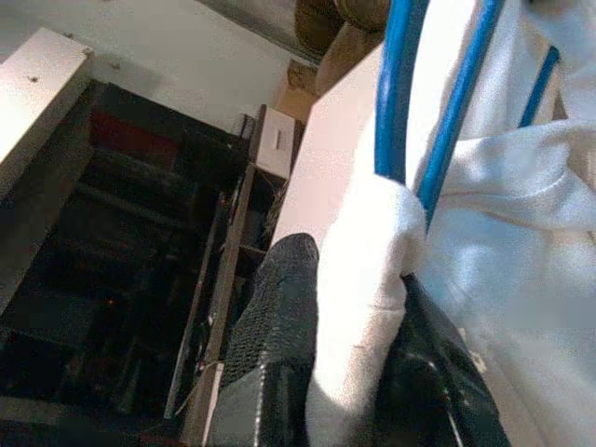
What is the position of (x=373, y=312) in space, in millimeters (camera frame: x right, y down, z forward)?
(11, 13, 56)

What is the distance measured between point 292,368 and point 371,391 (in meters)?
0.012

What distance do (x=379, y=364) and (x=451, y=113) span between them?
2.15 inches

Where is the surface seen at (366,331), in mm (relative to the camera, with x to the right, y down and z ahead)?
(10, 16, 56)

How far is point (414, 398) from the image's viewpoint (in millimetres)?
58

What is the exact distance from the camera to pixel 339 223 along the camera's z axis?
62mm

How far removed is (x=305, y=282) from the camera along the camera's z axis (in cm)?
6.8

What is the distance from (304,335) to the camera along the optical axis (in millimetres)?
61

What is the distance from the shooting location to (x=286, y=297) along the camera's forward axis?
6.5cm

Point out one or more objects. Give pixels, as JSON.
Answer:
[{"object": "blue hanger", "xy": [396, 84]}]

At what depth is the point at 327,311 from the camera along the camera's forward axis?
0.058 meters

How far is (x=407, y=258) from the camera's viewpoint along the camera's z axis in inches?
2.41

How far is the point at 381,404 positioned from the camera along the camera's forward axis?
6.2 centimetres
